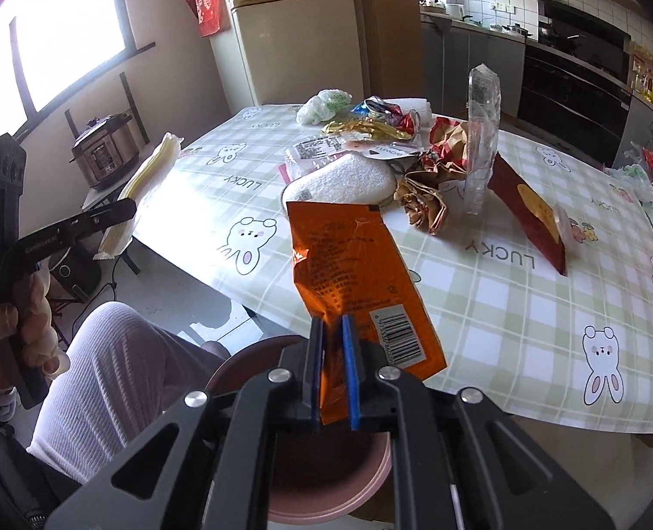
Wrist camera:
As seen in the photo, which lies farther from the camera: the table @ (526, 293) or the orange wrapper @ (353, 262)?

I'd go with the table.

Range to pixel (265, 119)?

Close to 64.4cm.

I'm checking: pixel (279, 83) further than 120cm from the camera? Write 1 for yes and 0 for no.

0

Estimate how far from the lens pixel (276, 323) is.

Somewhere near 26.0cm.

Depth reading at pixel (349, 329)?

It's about 10.7cm away.

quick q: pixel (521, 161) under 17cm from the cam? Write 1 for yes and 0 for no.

0

